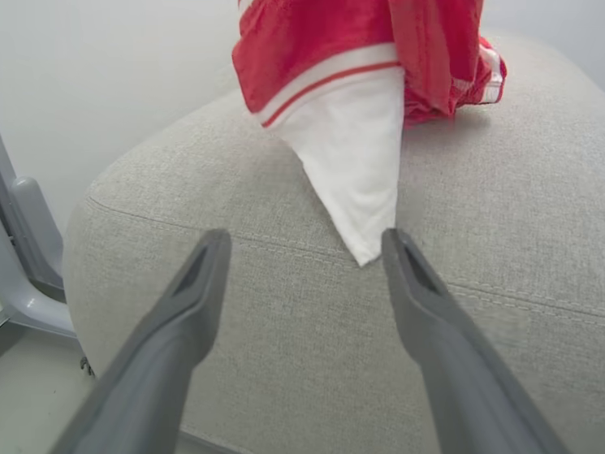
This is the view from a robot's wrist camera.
**what is distance of the clothing at column 358, row 14 to the camera**
215 millimetres, roughly.

**What's the 3D distance the seat at column 530, row 273 to the clothing at column 358, row 14?**
It's about 179 millimetres.

**Estimate the real-world distance between the point at column 170, row 348 and the point at column 393, row 65.**
Around 200 millimetres.

**Please determine how far apart the point at column 591, row 291 and the point at column 417, row 228 are.**
About 103 millimetres apart.

**I'm checking: the point at column 170, row 348 further than 100 millimetres from the camera?**
no

